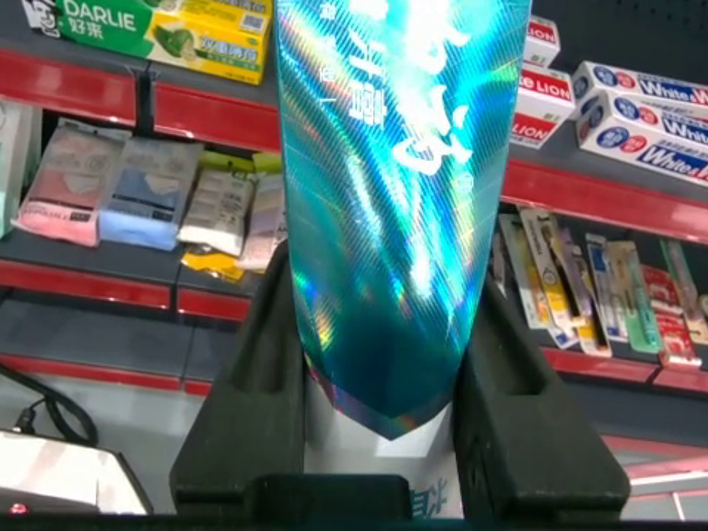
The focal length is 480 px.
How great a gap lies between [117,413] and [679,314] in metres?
1.239

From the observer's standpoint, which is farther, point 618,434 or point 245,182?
point 618,434

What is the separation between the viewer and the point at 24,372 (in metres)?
1.054

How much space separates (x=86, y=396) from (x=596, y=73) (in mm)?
1186

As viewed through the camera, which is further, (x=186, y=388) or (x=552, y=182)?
(x=186, y=388)

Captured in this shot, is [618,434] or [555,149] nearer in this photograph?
[555,149]

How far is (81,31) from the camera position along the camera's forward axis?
0.376 metres

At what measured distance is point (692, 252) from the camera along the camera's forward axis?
1085mm

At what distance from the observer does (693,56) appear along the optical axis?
656mm

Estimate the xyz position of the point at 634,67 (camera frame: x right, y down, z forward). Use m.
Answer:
(0.339, -0.241, 0.608)

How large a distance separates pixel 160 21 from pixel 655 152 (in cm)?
46.4

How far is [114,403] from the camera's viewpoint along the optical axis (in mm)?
1118

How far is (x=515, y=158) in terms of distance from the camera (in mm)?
454

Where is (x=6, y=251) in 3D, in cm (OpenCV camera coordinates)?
(-53.9, -2.1, 71.3)

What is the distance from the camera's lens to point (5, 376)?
3.456 feet

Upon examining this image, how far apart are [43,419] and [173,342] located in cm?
32.2

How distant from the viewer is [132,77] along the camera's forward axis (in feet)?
1.278

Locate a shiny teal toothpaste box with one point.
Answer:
(398, 176)
